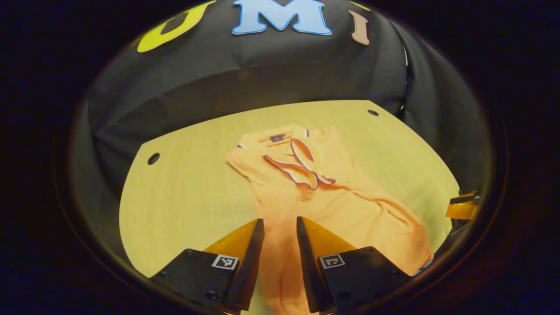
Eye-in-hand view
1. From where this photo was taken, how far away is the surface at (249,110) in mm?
approx. 509 millimetres
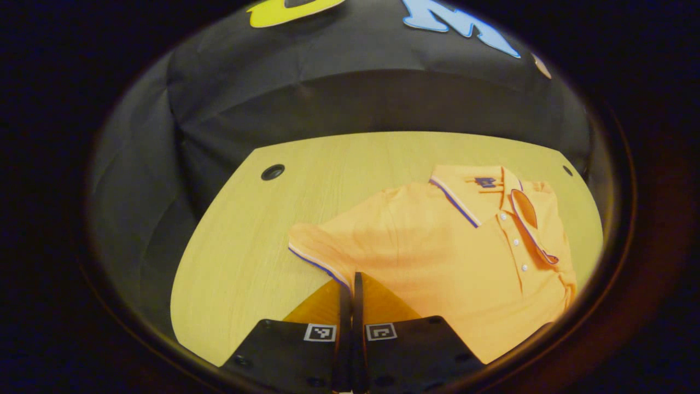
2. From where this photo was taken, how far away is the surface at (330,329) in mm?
approx. 62 millimetres
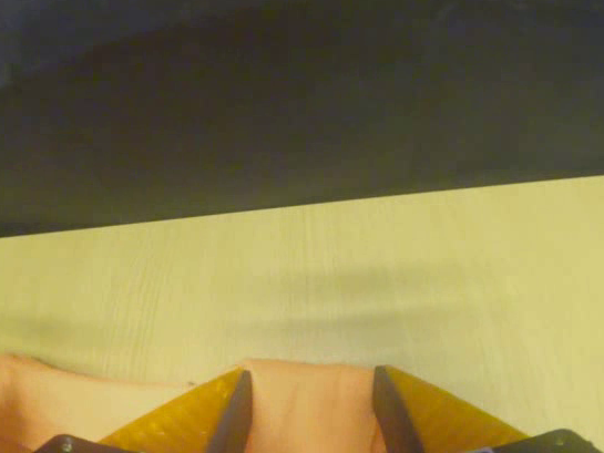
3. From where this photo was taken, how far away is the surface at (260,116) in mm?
approx. 247 millimetres
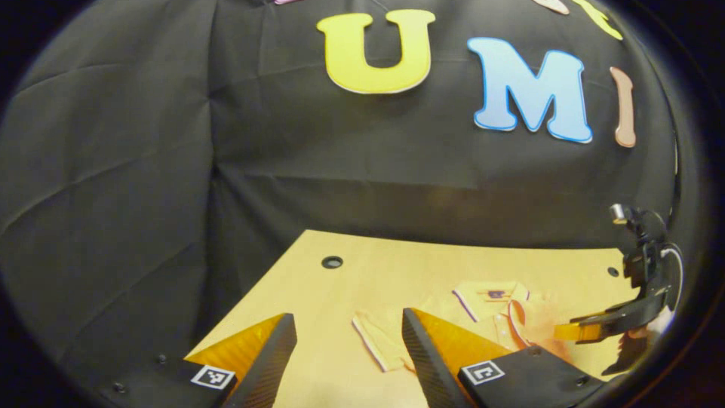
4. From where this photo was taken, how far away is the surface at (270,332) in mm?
approx. 113 millimetres
